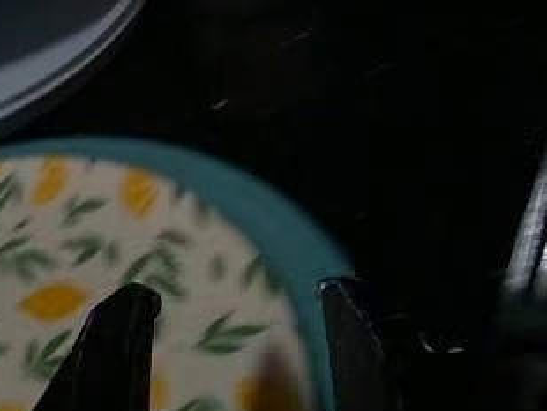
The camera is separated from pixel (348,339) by nine centimetres.
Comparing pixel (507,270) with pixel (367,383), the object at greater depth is pixel (507,270).
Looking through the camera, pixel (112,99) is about twenty-nine centimetres away.
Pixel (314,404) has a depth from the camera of sixteen centimetres.
